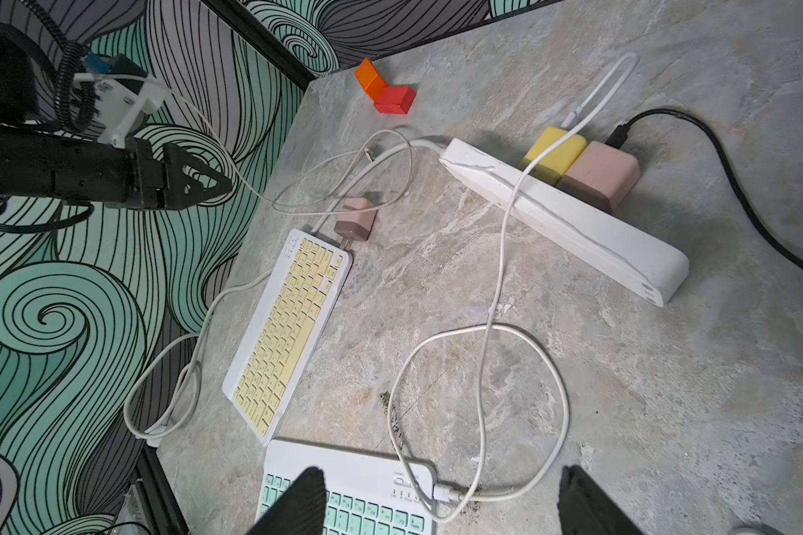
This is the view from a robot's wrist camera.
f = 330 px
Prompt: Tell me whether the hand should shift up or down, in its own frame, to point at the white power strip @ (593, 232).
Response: In the gripper's own frame, the vertical direction toward the white power strip @ (593, 232) is up.

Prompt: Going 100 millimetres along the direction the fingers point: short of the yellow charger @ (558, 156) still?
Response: yes

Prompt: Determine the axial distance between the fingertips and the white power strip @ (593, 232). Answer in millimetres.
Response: It's 147 millimetres.

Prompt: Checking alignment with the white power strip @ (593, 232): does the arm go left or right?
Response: Should be right.

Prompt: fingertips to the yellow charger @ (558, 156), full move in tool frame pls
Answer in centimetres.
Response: In the end effector's own frame, reaching the yellow charger @ (558, 156) takes a move of 9.5 centimetres right, 6.1 centimetres up and 22.1 centimetres forward.

